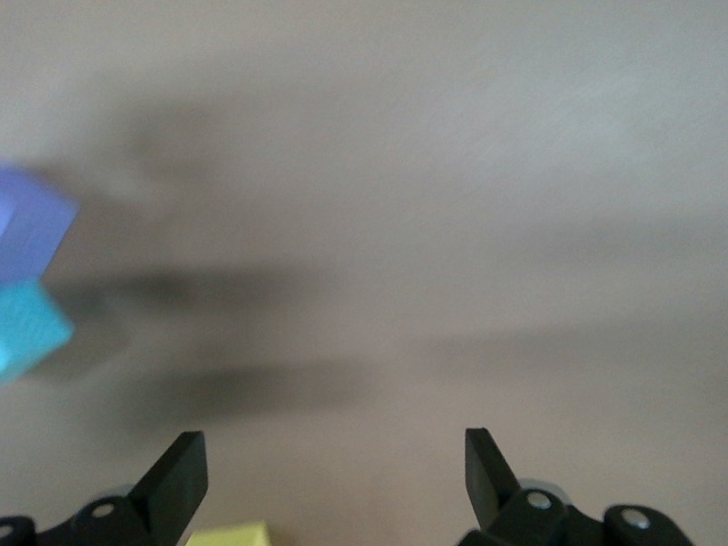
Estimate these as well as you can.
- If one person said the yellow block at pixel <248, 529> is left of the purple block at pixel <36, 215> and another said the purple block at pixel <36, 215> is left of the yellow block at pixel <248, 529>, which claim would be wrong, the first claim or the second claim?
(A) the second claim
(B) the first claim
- (B)
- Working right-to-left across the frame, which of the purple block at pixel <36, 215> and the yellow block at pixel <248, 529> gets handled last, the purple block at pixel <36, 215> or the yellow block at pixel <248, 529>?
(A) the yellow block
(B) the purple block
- (B)
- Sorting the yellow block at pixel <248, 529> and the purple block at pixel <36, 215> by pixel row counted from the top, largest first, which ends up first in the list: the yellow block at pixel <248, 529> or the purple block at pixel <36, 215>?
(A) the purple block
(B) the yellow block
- (B)
